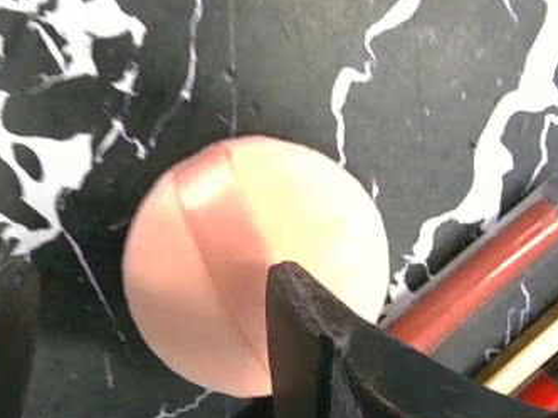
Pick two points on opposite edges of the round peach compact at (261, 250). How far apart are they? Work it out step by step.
True span ≈ 5.9 cm
Opposite edges: (141, 337), (358, 181)
Apparent span = √((358 - 141)² + (337 - 181)²) = 267 px
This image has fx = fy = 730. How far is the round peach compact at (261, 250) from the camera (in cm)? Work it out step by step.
Depth = focal length · true span / apparent span = 730 · 5.9 / 267 = 16.1 cm
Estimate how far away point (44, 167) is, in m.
0.166
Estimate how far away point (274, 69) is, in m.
0.160
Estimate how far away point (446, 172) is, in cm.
16.5
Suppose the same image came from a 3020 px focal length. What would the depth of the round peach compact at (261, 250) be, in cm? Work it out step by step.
Depth = focal length · true span / apparent span = 3020 · 5.9 / 267 = 66.7 cm
